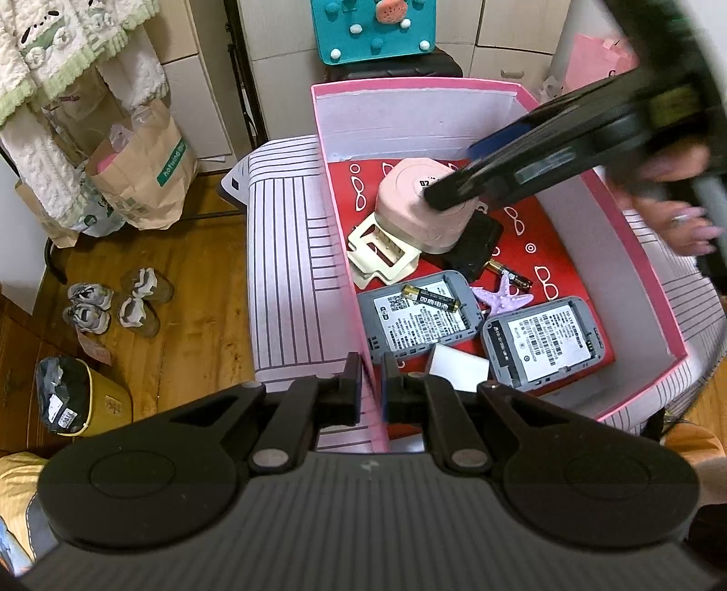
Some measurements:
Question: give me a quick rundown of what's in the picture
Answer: A black gripper points at a pink-edged white box on a striped ironing board, holding hard drives, batteries, a purple starfish and other small items, while a hand holds another black device over it.

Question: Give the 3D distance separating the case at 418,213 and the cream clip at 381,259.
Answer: 0.048 m

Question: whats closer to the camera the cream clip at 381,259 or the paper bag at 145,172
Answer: The cream clip

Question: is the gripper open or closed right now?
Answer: The gripper looks nearly closed, with only a narrow gap between its jaws.

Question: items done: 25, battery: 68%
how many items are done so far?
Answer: 25 items are done so far.

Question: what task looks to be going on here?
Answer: Sorting small items in a box

